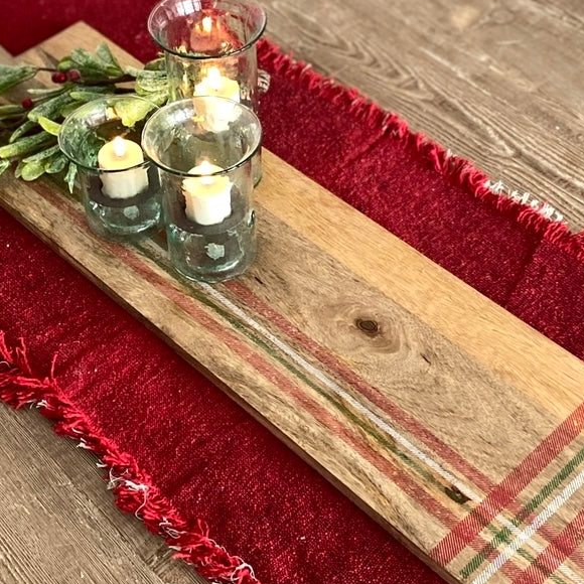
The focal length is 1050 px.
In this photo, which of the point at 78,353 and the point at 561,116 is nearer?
the point at 78,353

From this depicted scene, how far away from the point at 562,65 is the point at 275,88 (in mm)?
355

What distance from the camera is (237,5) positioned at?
3.60 ft

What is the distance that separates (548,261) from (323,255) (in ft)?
0.78

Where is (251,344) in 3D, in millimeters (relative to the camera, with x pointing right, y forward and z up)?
(-39, 1008, -51)

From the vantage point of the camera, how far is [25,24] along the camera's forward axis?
138 centimetres

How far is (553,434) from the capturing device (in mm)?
930

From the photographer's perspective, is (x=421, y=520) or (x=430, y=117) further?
(x=430, y=117)

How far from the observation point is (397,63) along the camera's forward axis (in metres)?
1.31

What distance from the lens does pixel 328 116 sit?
1.25 meters

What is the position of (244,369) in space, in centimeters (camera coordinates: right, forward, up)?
(-5, 99, -7)

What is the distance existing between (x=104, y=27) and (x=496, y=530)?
838 millimetres

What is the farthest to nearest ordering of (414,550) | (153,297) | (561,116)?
(561,116), (153,297), (414,550)

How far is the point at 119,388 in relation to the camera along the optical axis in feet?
3.33

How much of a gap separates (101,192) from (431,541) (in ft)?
1.58

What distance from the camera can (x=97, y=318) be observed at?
107cm

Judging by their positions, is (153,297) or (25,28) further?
(25,28)

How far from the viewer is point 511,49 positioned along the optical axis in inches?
51.9

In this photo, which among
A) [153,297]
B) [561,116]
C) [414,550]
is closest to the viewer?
[414,550]

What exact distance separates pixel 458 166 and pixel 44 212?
46cm

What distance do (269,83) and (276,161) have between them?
0.16 m

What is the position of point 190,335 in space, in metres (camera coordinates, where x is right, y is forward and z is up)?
(-0.10, 1.02, -0.04)

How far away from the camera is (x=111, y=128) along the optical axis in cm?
110
